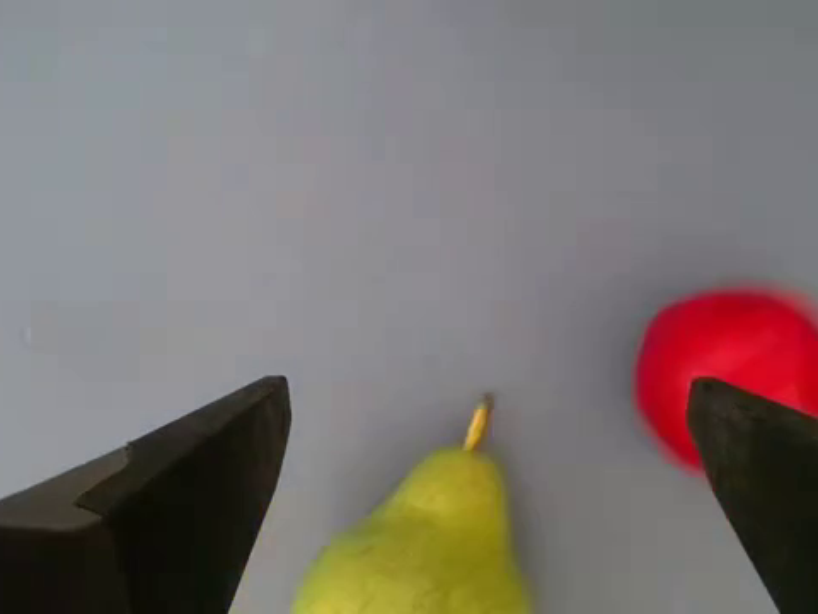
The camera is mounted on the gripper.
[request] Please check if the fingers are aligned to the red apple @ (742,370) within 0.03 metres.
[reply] no
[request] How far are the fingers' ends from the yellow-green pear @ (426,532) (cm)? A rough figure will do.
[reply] 9
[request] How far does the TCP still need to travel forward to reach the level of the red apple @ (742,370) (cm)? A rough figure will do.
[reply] 5
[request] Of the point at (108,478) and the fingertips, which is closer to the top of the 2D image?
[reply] the fingertips
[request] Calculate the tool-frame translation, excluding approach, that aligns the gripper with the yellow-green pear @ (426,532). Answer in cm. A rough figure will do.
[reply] left: 2; down: 8
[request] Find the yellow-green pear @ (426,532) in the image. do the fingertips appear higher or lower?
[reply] higher
